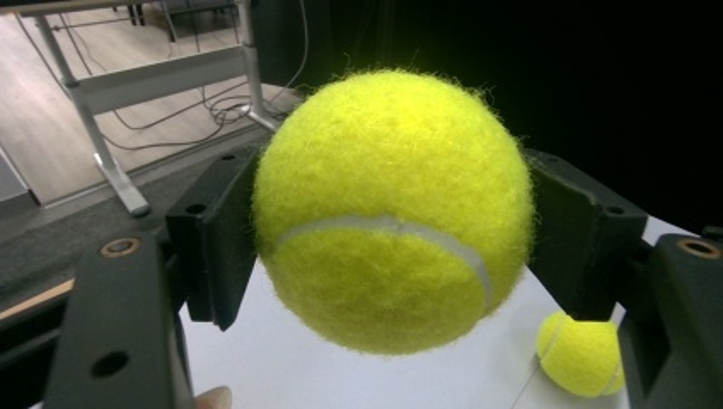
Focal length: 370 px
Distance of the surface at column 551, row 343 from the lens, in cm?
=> It's about 29.3 cm away.
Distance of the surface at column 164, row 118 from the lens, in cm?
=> It's about 208.0 cm away.
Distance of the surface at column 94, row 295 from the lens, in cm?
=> It's about 6.1 cm away.
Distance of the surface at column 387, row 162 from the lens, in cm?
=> It's about 7.3 cm away.
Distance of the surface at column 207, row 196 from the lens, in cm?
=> It's about 8.3 cm away.
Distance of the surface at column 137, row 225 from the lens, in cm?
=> It's about 140.1 cm away.
